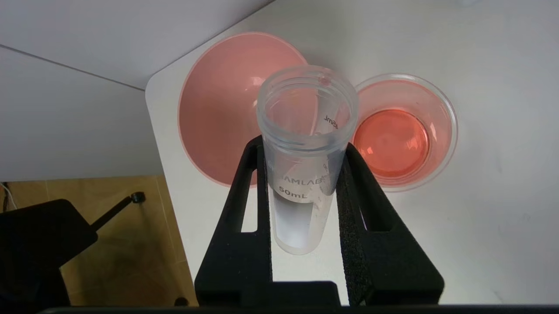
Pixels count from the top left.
How far from the camera would you say point (541, 301) is?
[a] 17.0 in
[b] 3.0 in
[c] 5.3 in
[d] 9.5 in
=> [d] 9.5 in
Give me the depth of point (226, 65).
[a] 11.9 in
[b] 6.1 in
=> [a] 11.9 in
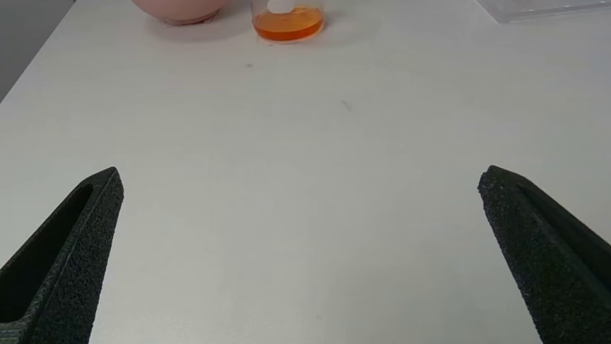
How far from the camera would you say point (13, 66) is?
[a] 27.7 in
[b] 55.7 in
[c] 13.8 in
[d] 6.9 in
=> [a] 27.7 in
Give me the depth of point (63, 105).
[a] 15.8 in
[b] 9.5 in
=> [a] 15.8 in
